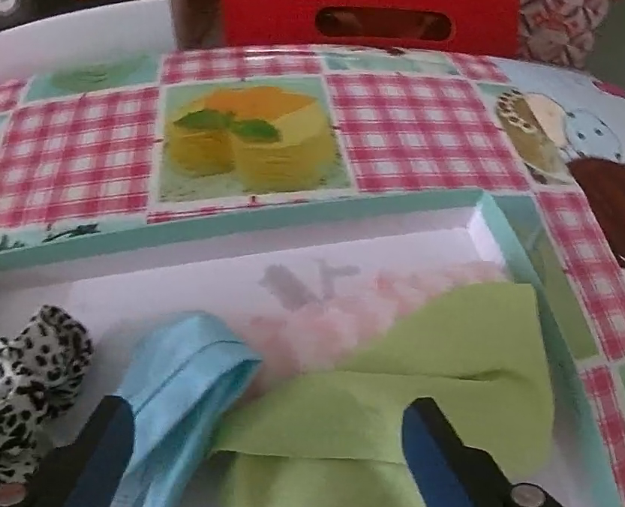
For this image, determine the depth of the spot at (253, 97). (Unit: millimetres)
I'd estimate 316 mm.
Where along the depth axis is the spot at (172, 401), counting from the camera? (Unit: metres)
Looks like 0.134 m.
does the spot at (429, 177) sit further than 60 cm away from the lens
No.
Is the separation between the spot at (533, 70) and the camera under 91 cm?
Yes.
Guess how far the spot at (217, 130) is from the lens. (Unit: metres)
Somewhere near 0.294 m.
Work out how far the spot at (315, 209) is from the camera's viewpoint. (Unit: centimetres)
The depth is 22.8 cm.
